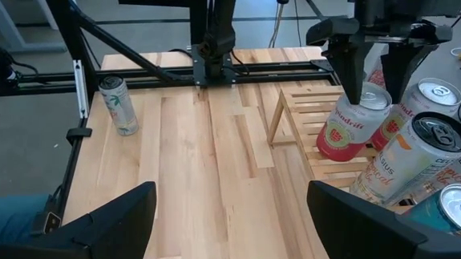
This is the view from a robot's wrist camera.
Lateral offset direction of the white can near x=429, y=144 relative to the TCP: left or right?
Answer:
Right
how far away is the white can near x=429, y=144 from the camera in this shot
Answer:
25.5cm
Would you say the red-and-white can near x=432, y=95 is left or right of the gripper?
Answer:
Right
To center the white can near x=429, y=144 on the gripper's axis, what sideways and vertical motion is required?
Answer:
Right by 20.8cm, then down by 3.3cm
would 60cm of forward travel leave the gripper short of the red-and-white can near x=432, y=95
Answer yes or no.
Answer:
No
